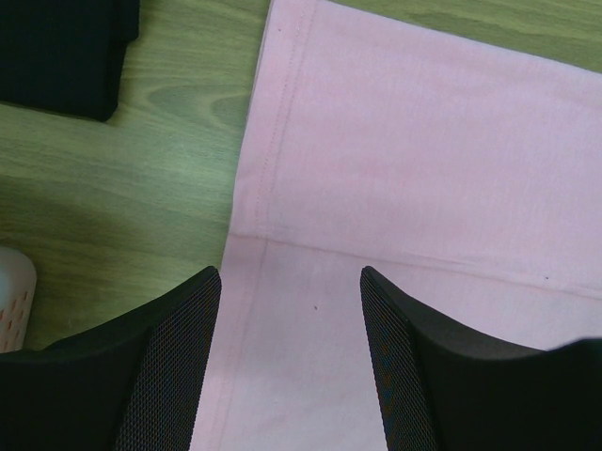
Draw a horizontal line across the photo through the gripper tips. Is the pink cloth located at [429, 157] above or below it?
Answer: above
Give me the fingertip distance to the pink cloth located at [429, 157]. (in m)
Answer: 0.125 metres
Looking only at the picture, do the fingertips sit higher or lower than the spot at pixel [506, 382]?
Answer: higher
